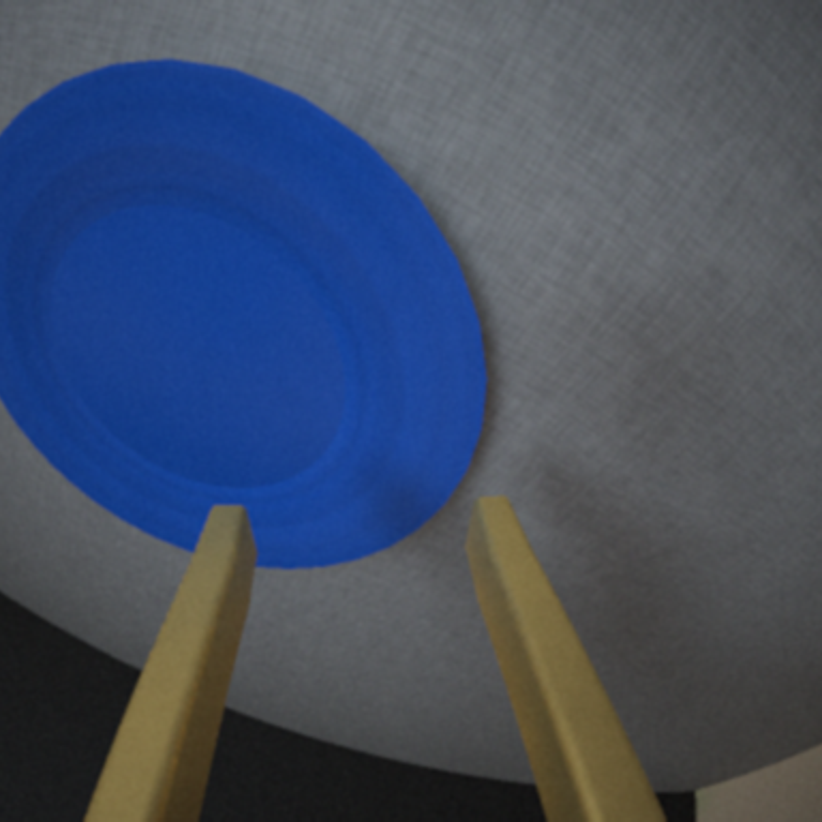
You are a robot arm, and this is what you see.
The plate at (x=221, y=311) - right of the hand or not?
No
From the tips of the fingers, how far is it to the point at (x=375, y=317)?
80 millimetres
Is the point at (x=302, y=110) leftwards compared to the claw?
Yes
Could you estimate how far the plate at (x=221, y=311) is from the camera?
197 millimetres
